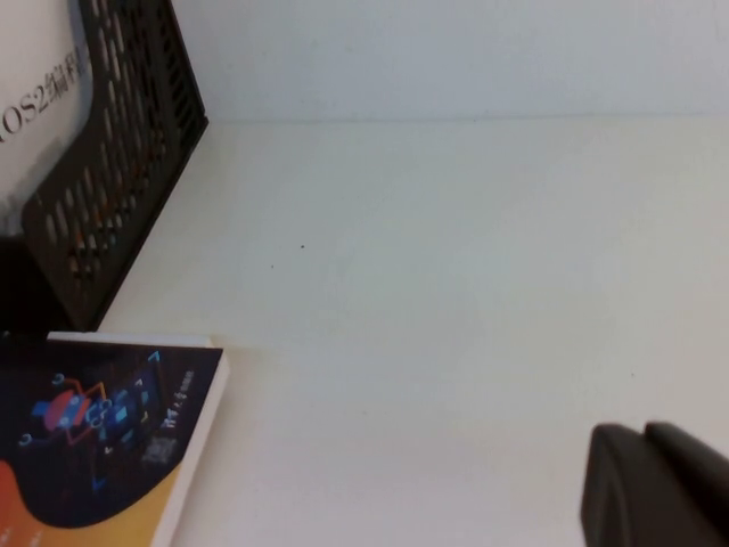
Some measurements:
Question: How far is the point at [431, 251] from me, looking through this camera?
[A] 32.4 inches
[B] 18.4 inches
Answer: B

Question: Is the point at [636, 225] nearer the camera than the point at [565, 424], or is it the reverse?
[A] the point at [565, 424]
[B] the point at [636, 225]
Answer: A

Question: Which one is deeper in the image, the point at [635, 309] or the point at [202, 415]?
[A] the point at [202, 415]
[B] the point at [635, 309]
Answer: B

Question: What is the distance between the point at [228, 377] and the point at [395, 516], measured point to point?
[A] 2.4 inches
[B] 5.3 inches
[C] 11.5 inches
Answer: B

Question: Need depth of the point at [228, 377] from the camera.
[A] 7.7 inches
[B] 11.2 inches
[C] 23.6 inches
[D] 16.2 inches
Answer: D

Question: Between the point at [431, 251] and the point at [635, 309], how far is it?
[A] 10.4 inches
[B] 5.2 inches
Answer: B

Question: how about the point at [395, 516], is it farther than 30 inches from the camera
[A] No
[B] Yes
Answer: A

